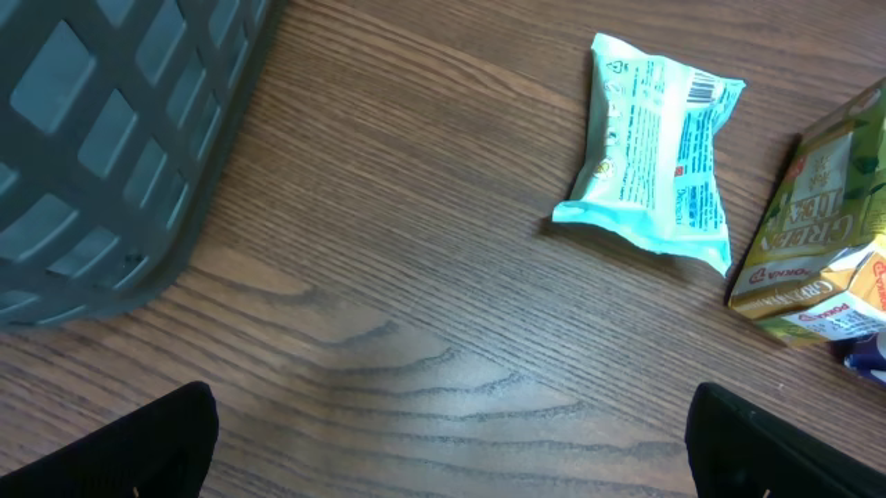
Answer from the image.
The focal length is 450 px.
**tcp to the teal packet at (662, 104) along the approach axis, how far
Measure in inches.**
7 inches

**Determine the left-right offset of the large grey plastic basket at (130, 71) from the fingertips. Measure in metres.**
0.09 metres to the left

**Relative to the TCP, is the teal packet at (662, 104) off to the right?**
yes

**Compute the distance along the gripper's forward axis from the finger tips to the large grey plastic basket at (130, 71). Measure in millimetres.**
61 millimetres

